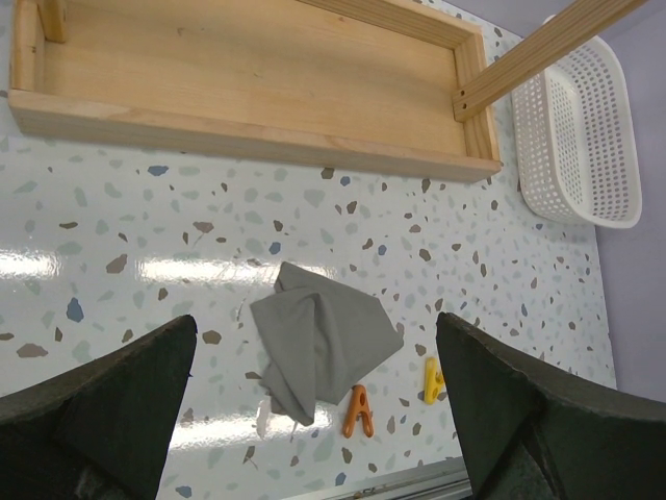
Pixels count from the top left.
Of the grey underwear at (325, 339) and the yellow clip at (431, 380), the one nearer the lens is the grey underwear.
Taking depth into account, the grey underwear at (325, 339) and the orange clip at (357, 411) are 3.7 in apart.
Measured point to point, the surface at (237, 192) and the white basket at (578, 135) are 27.3 in apart.
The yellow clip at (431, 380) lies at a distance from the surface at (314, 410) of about 6.8 in.
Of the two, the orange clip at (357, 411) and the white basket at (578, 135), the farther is the white basket.
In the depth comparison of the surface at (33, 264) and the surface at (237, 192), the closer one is the surface at (33, 264).
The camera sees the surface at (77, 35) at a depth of 15.4 in.
